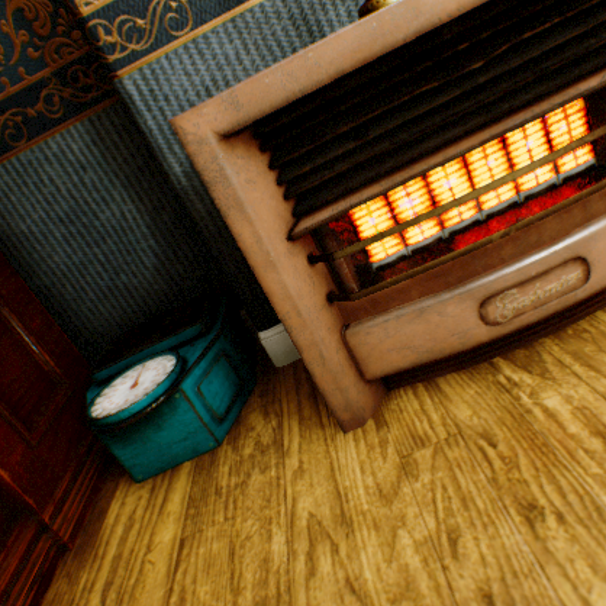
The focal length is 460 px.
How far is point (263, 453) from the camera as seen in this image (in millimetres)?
1388

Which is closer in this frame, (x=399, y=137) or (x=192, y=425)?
(x=399, y=137)

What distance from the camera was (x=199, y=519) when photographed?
4.15ft

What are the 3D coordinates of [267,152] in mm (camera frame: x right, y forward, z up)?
(-81, 1082, 349)

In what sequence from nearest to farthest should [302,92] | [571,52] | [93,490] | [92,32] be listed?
[302,92]
[571,52]
[92,32]
[93,490]

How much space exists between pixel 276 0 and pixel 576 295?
3.84 feet

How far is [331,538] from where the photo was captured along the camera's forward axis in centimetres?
102

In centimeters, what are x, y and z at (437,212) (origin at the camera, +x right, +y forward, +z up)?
(31, 105, 21)

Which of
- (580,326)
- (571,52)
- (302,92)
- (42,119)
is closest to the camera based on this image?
(302,92)

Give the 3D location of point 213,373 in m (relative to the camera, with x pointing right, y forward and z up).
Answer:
(-0.30, 1.58, -0.24)

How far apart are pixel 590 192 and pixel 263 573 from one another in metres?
1.14

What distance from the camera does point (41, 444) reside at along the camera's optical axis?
153 centimetres

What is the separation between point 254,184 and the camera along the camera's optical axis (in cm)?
105

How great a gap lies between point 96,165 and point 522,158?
150 cm

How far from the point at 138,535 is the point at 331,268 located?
3.05ft

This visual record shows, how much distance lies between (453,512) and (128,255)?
157 centimetres

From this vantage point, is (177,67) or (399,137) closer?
(399,137)

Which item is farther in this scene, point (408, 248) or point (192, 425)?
point (192, 425)

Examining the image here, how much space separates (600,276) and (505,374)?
0.34m

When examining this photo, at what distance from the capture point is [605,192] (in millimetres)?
1113

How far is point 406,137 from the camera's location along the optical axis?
1.09 m

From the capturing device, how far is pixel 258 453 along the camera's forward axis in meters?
1.40

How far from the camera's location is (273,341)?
5.75 ft
